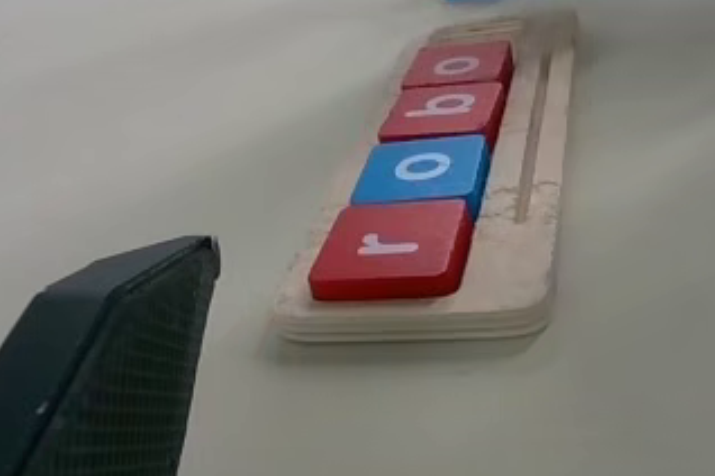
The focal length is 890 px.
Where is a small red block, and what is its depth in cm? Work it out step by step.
Location: (405, 248)
Endpoints: (321, 254), (469, 247)
Span in pixels = sqrt((469 - 321)^2 + (254 - 247)^2) = 148 px
Real span: about 3.3 cm
Distance = focal length * real span / span in pixels = 890 * 3.3 / 148 = 19.8 cm
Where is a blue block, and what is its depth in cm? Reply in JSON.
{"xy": [421, 169], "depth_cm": 22.5}
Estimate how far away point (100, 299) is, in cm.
7.4
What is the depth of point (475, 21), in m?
0.345
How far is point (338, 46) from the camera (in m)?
0.345
